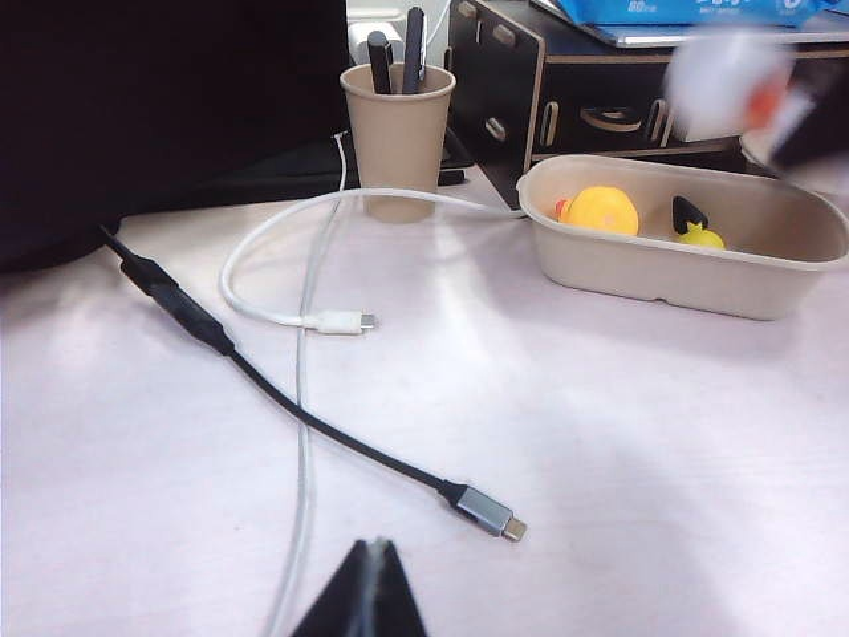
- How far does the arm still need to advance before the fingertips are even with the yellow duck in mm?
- approximately 298 millimetres
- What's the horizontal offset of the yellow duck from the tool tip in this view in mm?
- right: 111 millimetres
